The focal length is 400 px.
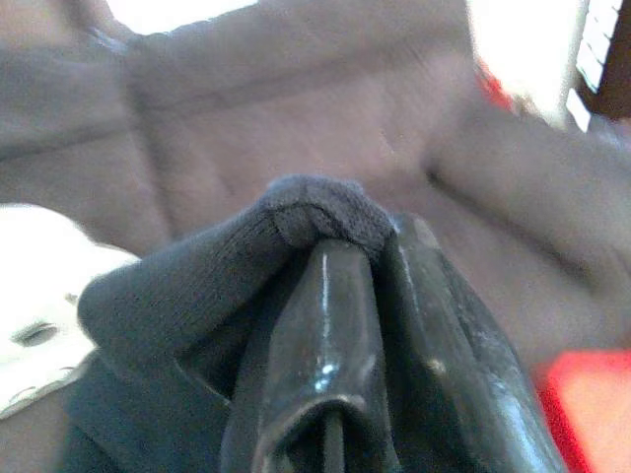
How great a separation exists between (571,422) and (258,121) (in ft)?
2.638

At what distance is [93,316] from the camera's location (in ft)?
0.306

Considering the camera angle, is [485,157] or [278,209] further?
[485,157]

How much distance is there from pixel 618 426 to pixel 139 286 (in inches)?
25.85

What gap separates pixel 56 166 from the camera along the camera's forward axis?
870mm

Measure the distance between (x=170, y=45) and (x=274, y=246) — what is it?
966mm

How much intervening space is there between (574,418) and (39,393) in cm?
78.4

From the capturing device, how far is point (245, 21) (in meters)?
0.904

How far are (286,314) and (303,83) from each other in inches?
37.20

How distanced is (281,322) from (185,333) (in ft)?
0.114

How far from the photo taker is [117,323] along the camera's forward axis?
91mm

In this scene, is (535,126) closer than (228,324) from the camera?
No

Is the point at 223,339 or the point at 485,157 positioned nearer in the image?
the point at 223,339

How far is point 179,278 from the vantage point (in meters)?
0.086

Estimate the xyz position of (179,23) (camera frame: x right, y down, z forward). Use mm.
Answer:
(-301, -471, 904)

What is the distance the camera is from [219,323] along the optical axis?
0.090 meters

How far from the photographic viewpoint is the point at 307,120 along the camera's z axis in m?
0.949

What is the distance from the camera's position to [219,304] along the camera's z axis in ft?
0.282

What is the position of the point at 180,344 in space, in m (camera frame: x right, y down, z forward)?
(-0.030, 0.026, 0.092)

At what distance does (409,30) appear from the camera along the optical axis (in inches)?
37.73

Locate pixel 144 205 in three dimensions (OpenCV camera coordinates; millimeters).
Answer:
(-383, -58, 909)
